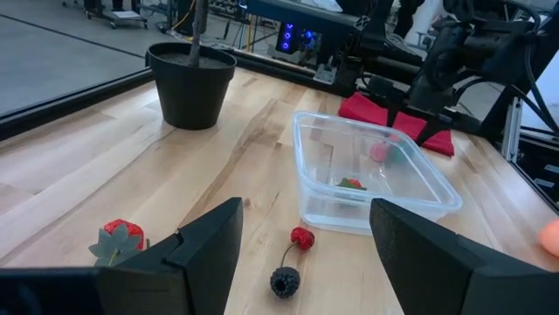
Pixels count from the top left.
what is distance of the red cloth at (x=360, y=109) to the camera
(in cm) roughly 62.7 cm
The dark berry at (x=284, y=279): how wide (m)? roughly 0.024 m
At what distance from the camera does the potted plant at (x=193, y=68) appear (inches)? roughly 13.9 in
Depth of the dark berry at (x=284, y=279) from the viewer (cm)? roughly 22.7 cm
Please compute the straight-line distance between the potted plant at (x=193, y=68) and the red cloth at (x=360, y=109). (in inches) roughly 15.6 in
